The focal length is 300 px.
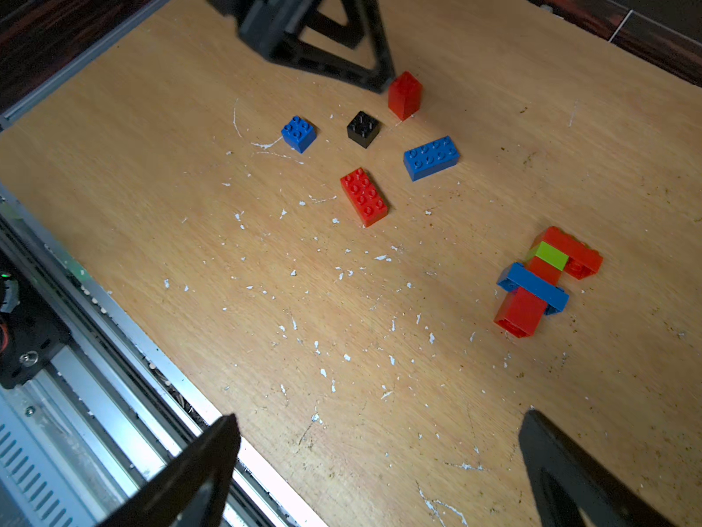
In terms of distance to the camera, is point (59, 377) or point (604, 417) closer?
point (604, 417)

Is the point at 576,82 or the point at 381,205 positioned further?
the point at 576,82

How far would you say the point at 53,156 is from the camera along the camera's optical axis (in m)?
0.443

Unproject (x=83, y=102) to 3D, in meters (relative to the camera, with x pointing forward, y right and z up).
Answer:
(0.467, -0.395, 0.222)

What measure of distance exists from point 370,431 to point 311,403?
0.221ft

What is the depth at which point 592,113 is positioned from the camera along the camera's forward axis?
15.05 inches

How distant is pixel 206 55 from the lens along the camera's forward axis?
1.556 ft

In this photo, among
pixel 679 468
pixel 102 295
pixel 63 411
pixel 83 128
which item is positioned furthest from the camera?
pixel 83 128

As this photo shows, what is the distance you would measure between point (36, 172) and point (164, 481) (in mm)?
553

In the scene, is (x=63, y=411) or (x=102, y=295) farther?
(x=102, y=295)

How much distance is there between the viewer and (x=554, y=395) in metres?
0.294

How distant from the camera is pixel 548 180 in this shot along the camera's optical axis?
36.1cm

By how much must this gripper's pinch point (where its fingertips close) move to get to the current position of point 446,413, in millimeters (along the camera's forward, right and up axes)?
(206, 92, -96)

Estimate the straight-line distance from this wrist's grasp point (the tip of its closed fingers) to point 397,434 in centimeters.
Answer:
23.8

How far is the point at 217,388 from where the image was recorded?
1.092ft

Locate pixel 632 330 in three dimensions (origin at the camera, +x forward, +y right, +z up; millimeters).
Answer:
(303, 311, -69)

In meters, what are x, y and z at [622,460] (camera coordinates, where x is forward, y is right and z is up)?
(0.272, 0.268, -0.181)

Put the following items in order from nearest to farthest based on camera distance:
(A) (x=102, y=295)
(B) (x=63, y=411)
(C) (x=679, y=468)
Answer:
1. (C) (x=679, y=468)
2. (B) (x=63, y=411)
3. (A) (x=102, y=295)

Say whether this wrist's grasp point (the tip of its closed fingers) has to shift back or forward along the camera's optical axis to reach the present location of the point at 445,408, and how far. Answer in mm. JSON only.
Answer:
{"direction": "forward", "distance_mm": 207}

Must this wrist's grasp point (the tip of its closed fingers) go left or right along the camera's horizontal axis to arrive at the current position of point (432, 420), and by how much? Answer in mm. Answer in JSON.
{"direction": "right", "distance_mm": 78}

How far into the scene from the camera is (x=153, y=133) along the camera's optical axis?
0.440 meters

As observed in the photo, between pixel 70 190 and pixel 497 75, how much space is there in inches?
24.06

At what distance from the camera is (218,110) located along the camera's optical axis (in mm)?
441

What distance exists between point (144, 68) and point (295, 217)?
349mm

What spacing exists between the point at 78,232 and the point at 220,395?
0.910 feet

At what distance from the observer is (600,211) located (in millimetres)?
344

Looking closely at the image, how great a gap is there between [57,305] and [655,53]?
2.793ft
